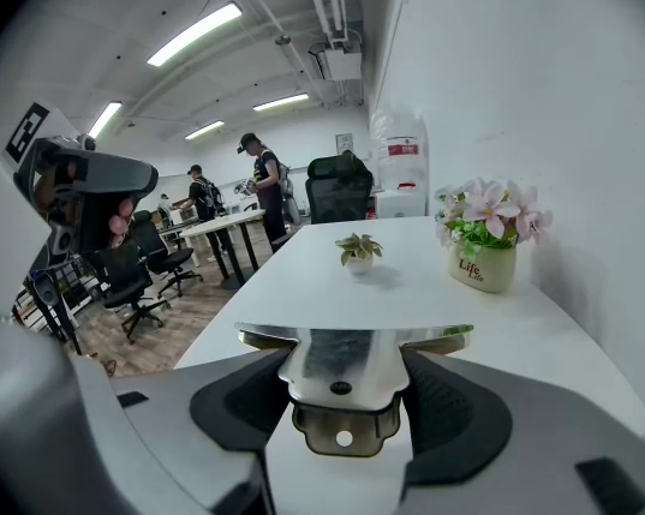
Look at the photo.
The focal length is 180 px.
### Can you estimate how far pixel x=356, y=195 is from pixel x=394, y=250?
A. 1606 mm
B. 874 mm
B. 874 mm

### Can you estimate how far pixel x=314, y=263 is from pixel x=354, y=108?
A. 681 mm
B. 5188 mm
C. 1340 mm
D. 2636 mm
B. 5188 mm

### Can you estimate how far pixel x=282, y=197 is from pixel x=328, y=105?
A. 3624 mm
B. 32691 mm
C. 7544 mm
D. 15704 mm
A. 3624 mm

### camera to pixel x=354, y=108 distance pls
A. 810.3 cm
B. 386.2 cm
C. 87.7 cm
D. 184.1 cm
B. 386.2 cm

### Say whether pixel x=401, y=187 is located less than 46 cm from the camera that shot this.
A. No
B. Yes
A. No

